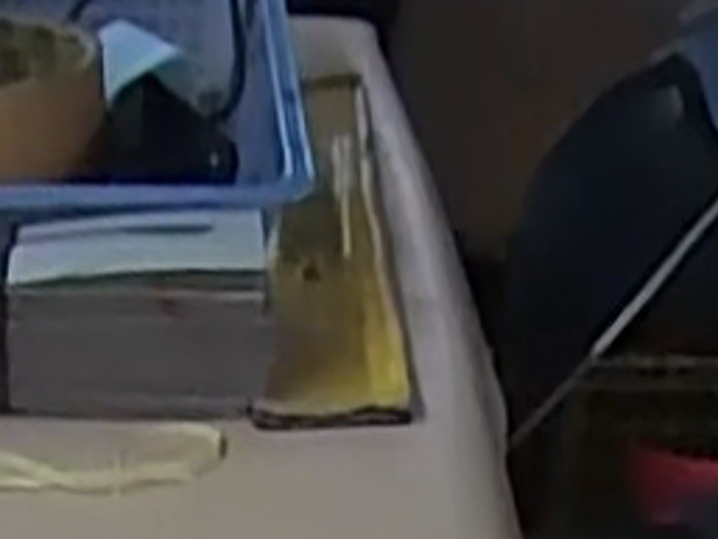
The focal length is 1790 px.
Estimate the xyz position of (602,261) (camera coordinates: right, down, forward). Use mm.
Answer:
(144, -5, 1082)

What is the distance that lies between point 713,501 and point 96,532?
1.601ft

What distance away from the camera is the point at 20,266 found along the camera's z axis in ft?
1.636

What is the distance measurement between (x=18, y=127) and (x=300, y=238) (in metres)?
0.106

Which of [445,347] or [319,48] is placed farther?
[319,48]

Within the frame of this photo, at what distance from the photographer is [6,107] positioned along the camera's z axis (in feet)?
1.884

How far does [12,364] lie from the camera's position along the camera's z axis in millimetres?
512

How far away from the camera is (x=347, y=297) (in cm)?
59.4

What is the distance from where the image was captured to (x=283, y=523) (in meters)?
0.494

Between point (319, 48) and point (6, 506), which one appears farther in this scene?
point (319, 48)

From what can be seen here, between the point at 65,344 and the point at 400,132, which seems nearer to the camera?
the point at 65,344

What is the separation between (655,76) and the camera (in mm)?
911

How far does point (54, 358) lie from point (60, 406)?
0.019 m

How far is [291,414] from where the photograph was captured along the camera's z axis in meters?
0.525

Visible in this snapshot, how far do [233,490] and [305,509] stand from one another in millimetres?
21

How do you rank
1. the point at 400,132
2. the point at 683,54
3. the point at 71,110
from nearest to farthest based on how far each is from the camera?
the point at 71,110 → the point at 400,132 → the point at 683,54

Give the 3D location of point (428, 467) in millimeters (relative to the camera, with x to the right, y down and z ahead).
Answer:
(20, 57, 515)

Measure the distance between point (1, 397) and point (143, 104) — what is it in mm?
179

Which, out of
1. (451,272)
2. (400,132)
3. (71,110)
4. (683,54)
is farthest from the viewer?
(683,54)

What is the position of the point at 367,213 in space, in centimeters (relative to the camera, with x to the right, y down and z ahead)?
(0.3, -2.0, 63.9)

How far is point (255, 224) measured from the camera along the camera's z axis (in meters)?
0.522

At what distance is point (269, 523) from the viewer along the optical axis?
0.494 metres

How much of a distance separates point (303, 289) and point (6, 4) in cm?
21.5
